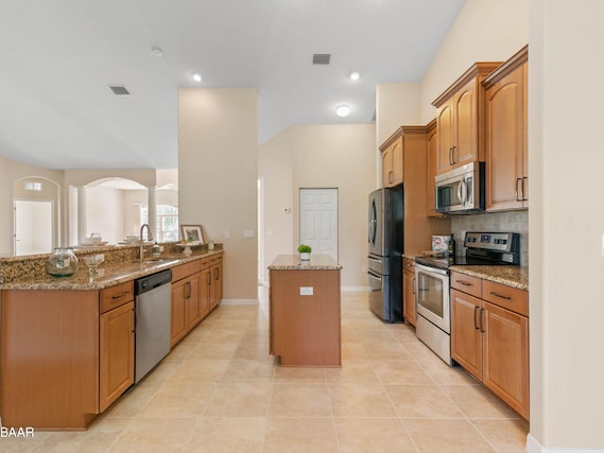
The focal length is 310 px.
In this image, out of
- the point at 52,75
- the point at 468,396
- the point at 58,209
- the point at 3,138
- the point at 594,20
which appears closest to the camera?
the point at 594,20

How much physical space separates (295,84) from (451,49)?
85.9 inches

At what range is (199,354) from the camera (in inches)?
117

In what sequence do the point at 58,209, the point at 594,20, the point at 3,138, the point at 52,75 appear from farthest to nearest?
1. the point at 58,209
2. the point at 3,138
3. the point at 52,75
4. the point at 594,20

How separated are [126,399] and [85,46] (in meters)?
4.31

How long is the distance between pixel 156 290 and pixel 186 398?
889 mm

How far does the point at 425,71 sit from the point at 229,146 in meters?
3.14

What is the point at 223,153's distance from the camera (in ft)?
16.3

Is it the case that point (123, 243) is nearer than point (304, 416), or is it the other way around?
point (304, 416)

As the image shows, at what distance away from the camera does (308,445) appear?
174 cm

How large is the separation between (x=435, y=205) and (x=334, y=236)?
2.81 metres

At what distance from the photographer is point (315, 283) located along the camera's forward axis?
2753 millimetres

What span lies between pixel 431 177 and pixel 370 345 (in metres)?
2.08

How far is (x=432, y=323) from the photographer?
308 cm

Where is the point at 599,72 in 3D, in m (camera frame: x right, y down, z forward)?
(1.51, -0.78, 1.66)

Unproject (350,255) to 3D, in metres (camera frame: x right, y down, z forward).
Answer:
(0.93, 0.55, 6.07)

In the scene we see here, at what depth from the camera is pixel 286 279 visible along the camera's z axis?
276cm

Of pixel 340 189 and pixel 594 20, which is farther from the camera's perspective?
pixel 340 189

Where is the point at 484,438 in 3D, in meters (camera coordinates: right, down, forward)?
(1.05, 1.22, 1.85)

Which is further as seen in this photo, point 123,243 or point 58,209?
point 58,209

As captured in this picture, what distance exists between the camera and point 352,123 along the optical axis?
610 cm

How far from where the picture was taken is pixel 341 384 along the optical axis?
245cm

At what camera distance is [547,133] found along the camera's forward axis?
5.43 feet
